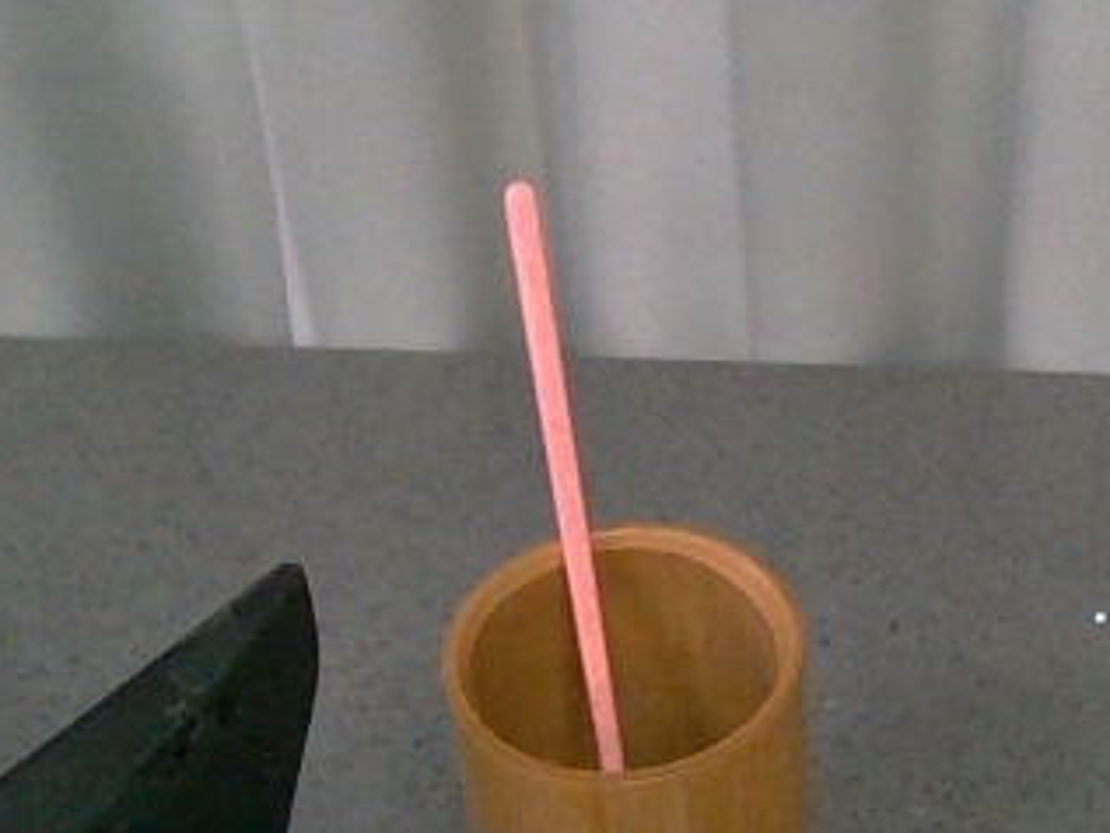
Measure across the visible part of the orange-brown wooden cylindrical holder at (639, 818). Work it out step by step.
Actual size ≈ 7.2 cm
Opposite edges: (473, 822), (802, 816)
Size in pixels = √((802 − 473)² + (822 − 816)²) = 329 px
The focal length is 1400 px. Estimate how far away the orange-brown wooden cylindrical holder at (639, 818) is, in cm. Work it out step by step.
Depth = focal length × actual size ÷ size in pixels = 1400 × 7.2 ÷ 329 = 30.6 cm
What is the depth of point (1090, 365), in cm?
64.5
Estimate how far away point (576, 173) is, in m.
0.625
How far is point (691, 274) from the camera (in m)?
0.634
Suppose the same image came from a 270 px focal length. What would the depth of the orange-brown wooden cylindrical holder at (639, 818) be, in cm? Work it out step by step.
Depth = focal length × actual size ÷ size in pixels = 270 × 7.2 ÷ 329 = 5.9 cm
